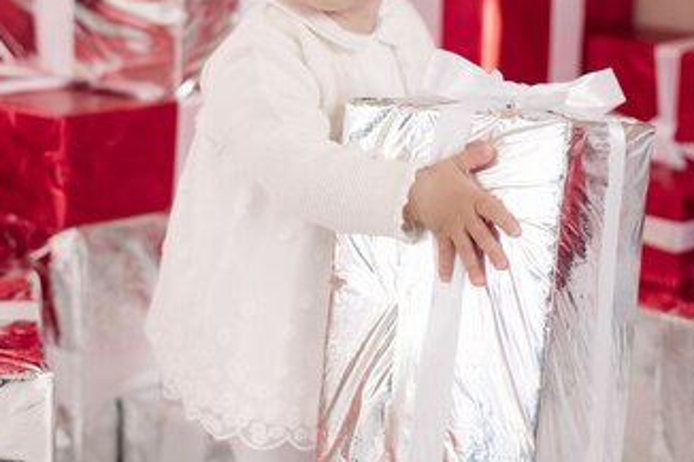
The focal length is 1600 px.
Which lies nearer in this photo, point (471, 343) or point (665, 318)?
point (471, 343)

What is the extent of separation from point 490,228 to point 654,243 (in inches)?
24.9

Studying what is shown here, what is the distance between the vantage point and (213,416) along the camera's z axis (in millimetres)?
1327

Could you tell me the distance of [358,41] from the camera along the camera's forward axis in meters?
1.36

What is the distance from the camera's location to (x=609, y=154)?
1.15m

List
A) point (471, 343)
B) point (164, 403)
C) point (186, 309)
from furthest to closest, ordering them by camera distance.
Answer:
point (164, 403) → point (186, 309) → point (471, 343)

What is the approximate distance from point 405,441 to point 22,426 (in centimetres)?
32

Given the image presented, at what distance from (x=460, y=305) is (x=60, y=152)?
1.83ft

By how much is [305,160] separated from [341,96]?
0.14 meters

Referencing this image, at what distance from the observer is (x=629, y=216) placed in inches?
46.7

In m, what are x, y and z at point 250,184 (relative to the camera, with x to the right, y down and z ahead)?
(-0.08, -0.04, 1.33)

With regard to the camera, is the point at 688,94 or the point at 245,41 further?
the point at 688,94

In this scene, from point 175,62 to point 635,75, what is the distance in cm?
56

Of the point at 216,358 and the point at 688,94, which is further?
the point at 688,94

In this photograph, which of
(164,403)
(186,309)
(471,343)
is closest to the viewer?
(471,343)

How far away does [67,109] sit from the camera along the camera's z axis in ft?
5.19

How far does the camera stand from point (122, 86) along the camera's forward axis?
1676 mm

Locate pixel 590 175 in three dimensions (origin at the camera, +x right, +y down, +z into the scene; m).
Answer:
(0.17, -0.04, 1.14)

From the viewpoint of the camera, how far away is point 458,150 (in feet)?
3.82

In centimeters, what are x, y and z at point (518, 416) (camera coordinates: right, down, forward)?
(12, 13, 114)

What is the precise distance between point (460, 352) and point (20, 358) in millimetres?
376

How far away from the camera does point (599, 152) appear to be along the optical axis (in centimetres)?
114

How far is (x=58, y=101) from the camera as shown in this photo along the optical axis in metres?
1.63
